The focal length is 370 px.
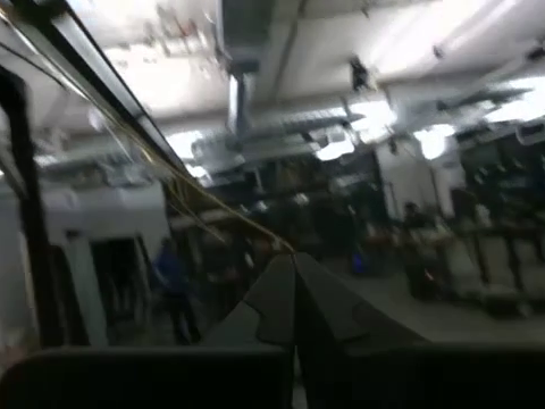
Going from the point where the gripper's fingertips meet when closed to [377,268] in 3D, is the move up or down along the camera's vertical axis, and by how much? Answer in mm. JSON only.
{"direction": "down", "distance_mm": 802}

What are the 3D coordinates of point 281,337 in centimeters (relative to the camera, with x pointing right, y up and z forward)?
(0.1, -2.2, 6.0)

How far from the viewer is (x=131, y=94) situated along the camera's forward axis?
7.164 feet

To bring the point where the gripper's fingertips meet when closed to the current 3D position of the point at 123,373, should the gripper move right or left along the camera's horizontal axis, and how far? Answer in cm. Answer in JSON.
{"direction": "left", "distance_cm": 2.1}

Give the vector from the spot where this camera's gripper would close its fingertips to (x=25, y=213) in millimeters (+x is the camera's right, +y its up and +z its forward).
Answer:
(-501, 2, 604)

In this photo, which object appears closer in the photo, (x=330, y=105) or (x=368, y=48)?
(x=368, y=48)

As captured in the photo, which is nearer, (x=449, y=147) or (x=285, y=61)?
(x=285, y=61)

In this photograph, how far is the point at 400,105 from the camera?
4577 mm

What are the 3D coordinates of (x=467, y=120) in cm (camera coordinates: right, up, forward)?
(247.1, 106.0, 473.3)

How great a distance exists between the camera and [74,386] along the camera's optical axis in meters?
0.035

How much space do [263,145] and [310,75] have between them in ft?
3.670

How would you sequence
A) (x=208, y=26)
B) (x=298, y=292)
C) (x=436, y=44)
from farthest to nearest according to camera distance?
1. (x=436, y=44)
2. (x=208, y=26)
3. (x=298, y=292)

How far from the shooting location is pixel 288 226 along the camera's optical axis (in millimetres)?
4744

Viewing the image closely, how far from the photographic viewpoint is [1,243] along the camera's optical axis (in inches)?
143.15

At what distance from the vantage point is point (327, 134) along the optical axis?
4.767 metres

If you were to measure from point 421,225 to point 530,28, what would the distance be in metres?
2.348

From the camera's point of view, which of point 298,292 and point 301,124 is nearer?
point 298,292

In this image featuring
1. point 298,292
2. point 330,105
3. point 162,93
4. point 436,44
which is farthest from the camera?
point 330,105

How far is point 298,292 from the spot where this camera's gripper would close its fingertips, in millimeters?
25

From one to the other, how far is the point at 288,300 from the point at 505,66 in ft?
14.363

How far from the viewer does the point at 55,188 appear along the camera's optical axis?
4181 millimetres

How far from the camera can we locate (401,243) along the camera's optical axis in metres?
4.758

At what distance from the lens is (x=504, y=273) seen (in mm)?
4568

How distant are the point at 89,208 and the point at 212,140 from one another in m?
1.679

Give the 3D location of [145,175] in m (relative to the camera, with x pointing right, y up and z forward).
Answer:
(-1.519, 0.347, 4.359)

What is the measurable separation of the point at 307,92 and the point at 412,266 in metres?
2.537

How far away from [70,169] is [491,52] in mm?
4825
